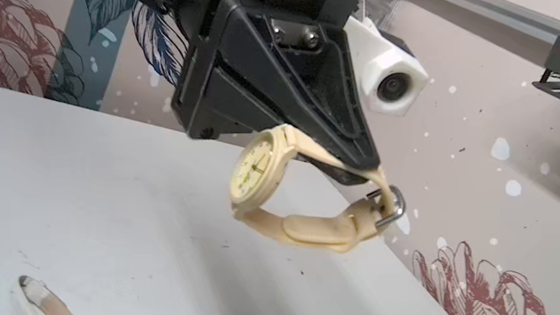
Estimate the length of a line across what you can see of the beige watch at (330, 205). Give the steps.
Real size ≈ 6.7 cm
Edge pixels: (237, 161), (383, 230)
Size in the image = √((383 − 237)² + (230 − 161)²) = 161 px
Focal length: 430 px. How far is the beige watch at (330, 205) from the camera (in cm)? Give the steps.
Distance = focal length × real size / size in the image = 430 × 6.7 / 161 = 17.9 cm
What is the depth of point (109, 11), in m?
0.68
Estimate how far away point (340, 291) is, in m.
0.58
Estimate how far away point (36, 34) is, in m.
0.65
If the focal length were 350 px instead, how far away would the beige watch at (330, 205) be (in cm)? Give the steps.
Distance = focal length × real size / size in the image = 350 × 6.7 / 161 = 14.6 cm
